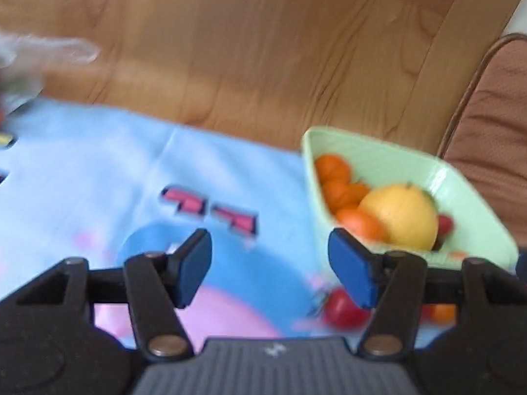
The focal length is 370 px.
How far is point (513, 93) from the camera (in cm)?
39.9
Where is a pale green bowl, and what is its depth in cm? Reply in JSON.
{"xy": [378, 163], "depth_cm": 35.1}
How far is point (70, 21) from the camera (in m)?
0.36
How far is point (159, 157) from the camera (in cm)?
30.8
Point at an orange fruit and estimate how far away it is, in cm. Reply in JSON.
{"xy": [359, 222], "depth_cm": 22.0}
